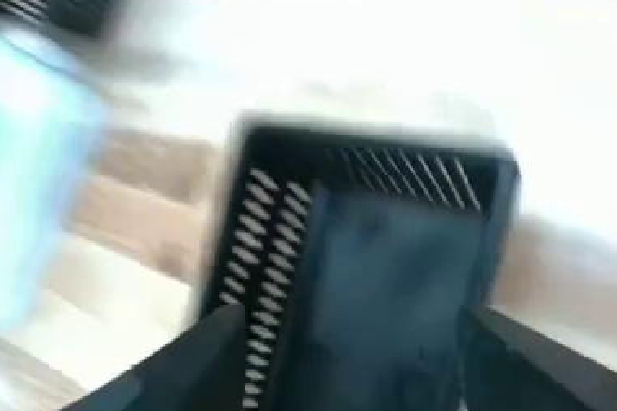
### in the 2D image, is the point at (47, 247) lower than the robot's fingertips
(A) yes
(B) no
B

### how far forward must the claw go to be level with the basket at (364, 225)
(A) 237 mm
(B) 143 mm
B

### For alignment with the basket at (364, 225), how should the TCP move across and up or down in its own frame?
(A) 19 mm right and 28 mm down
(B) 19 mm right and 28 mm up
A

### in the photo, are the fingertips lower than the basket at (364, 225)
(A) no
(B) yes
B

